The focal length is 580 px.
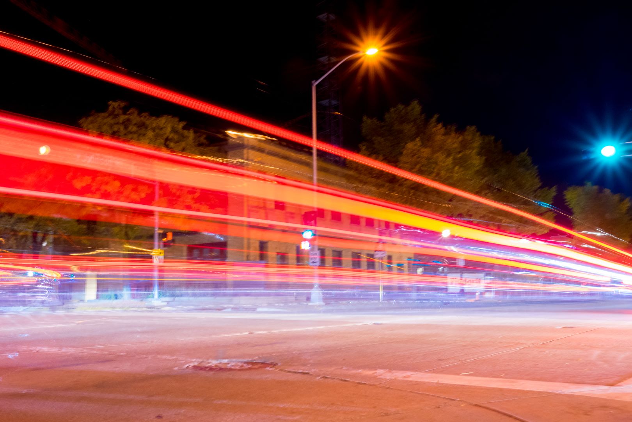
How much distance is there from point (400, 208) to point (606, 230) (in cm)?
5532

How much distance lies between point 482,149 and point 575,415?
4089 centimetres

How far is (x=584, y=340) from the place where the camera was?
37.2ft

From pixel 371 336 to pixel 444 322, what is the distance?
4.46 metres

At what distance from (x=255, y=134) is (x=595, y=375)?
32.9 metres

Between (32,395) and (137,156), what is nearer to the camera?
(32,395)

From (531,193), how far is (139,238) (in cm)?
3087

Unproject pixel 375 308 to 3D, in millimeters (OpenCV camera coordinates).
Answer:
(2834, 4589, 27469)

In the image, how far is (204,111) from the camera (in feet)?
54.1

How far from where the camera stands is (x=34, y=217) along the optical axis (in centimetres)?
3070

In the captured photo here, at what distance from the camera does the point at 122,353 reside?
32.7 feet

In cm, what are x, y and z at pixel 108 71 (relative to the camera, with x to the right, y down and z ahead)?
(-490, -328, 1370)

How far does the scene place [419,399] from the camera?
635 cm

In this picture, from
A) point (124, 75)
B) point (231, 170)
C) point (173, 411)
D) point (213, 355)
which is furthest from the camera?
point (231, 170)

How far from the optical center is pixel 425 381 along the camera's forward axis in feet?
23.9

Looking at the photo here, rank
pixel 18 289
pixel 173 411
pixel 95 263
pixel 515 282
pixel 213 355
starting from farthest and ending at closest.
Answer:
pixel 515 282
pixel 95 263
pixel 18 289
pixel 213 355
pixel 173 411

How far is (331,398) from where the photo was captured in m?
6.44

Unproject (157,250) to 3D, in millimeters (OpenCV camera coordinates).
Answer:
(-7523, 1860, 27531)

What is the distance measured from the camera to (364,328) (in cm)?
1427

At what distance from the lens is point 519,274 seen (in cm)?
4944

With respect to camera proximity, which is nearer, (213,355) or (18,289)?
(213,355)

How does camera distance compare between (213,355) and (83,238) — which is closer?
(213,355)

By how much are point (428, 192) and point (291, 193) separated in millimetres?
10156
